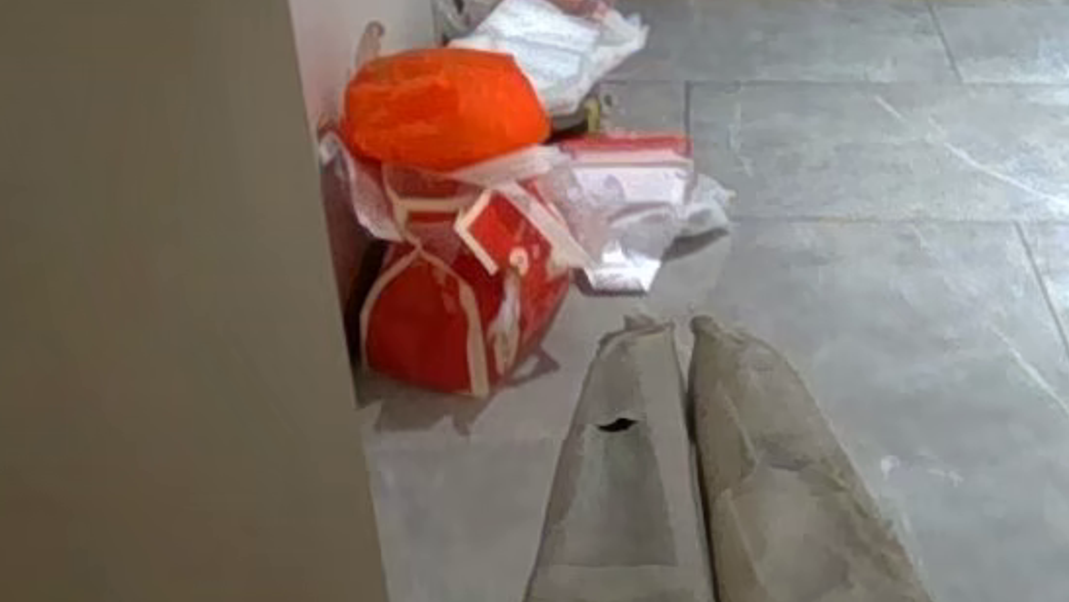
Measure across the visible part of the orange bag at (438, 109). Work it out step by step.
True size ≈ 18.6 cm
Endpoints: (344, 109), (542, 109)
Size in the image = 542 - 344 = 198 px
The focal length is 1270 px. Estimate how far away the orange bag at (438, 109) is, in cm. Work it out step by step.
Depth = focal length · true size / size in the image = 1270 · 18.6 / 198 = 119.3 cm
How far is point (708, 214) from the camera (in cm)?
151.3
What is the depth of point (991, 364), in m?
1.317
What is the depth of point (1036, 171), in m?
1.642
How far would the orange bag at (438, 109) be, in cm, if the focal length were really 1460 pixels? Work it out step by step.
Depth = focal length · true size / size in the image = 1460 · 18.6 / 198 = 137.2 cm
